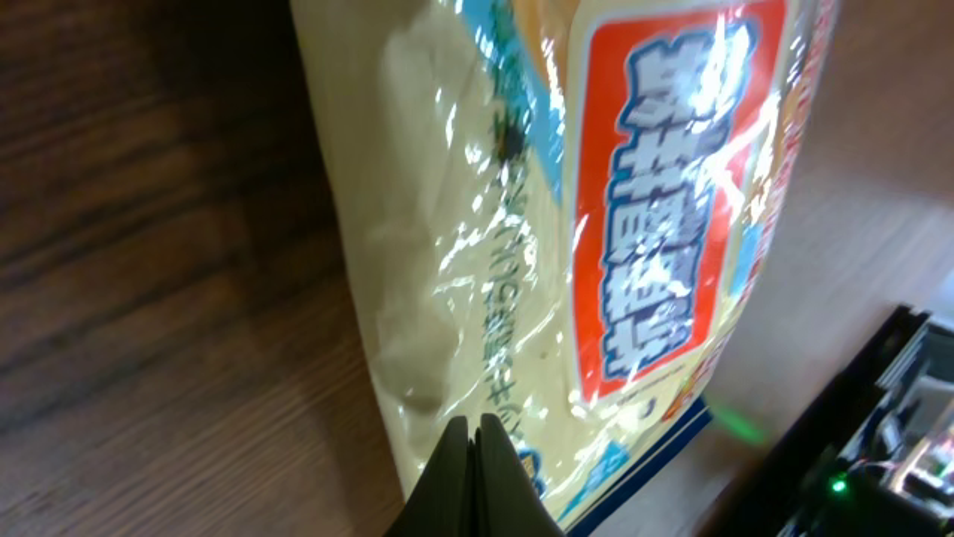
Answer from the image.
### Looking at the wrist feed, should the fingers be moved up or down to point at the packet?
up

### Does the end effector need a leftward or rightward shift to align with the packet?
right

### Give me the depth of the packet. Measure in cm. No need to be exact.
8

